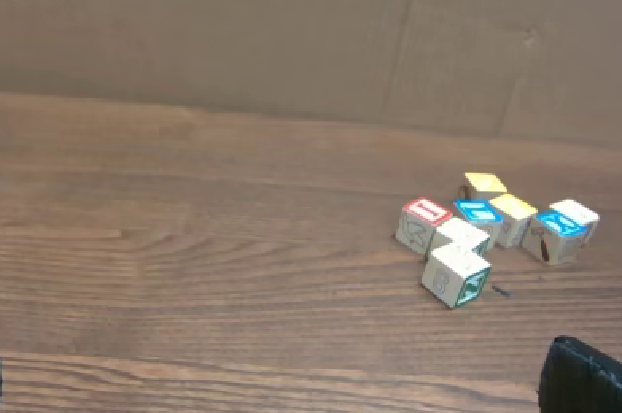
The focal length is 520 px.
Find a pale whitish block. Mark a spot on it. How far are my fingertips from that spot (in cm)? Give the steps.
Where the fingertips would meet: pixel (258, 365), depth ≈ 9.5 cm
Pale whitish block: pixel (457, 270), depth ≈ 34.9 cm
Forward = object depth − fingertip depth = 34.9 − 9.5 = 25.4 cm
Right of the fingertips ≈ 13.2 cm
Down from the fingertips ≈ 2.6 cm
Total distance = √(forward² + right² + down²) = √(25.4² + 13.2² + 2.6²) = 28.7 cm
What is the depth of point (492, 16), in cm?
57.0
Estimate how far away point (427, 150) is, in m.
0.578
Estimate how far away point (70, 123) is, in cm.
55.3
